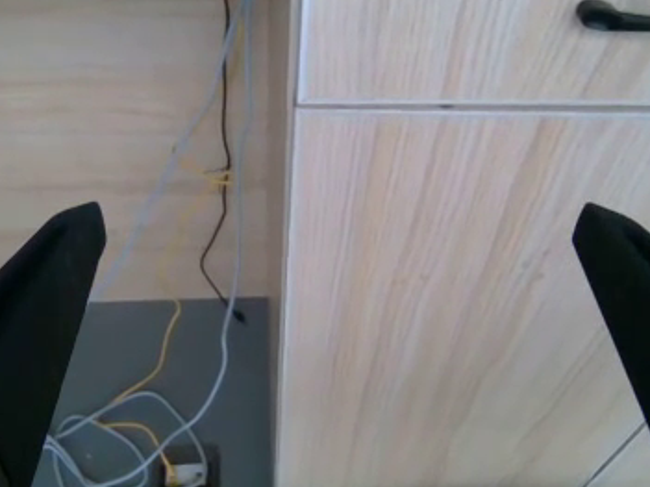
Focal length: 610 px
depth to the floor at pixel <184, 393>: 114.7 centimetres
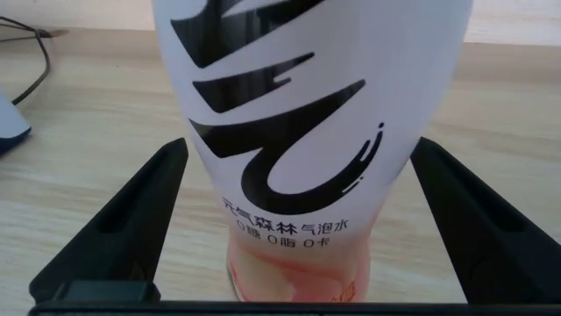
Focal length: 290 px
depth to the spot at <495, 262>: 7.3 centimetres
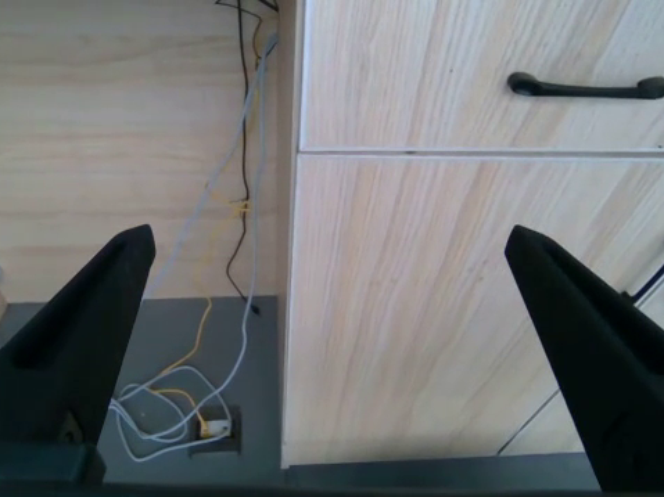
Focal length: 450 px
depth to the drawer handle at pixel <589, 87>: 34.7 centimetres
